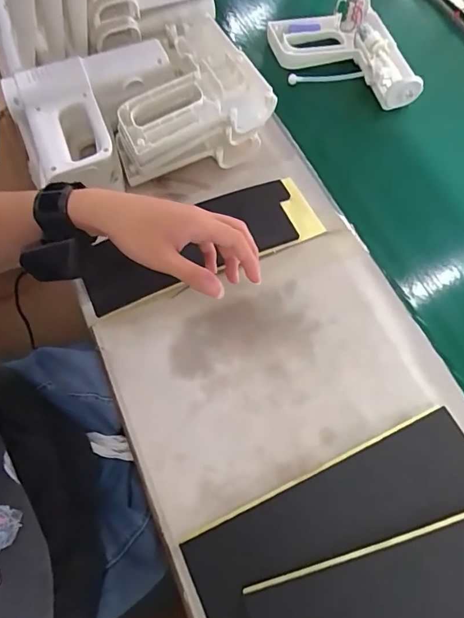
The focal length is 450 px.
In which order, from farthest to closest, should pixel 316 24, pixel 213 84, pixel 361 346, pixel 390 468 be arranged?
pixel 316 24
pixel 213 84
pixel 361 346
pixel 390 468

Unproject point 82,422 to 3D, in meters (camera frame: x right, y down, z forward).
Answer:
(-0.184, 0.140, 0.553)

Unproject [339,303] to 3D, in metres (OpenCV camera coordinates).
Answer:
(0.125, -0.007, 0.525)

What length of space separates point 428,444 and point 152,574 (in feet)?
1.125

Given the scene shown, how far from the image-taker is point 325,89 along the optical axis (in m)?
0.714

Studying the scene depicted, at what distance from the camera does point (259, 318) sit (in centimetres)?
52.4

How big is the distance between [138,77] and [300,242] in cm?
29.3

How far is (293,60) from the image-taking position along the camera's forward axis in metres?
0.714

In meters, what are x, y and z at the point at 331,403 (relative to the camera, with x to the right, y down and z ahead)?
(0.105, 0.100, 0.476)

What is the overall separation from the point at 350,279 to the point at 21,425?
419 mm

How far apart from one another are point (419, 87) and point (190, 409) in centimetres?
57.3

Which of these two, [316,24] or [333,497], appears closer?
[333,497]

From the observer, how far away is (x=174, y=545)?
0.415 m

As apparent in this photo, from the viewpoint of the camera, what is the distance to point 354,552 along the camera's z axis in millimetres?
396

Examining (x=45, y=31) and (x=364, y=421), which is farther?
(x=45, y=31)

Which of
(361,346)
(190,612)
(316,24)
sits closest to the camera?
(190,612)

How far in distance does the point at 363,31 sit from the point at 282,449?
0.677 meters

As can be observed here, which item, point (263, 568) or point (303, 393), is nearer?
point (263, 568)

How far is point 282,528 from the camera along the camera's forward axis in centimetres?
41.2

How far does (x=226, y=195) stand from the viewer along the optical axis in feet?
1.922

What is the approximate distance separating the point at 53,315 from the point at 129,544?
0.659m

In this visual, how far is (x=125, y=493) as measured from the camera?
0.528 m

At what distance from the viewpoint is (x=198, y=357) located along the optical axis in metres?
0.507
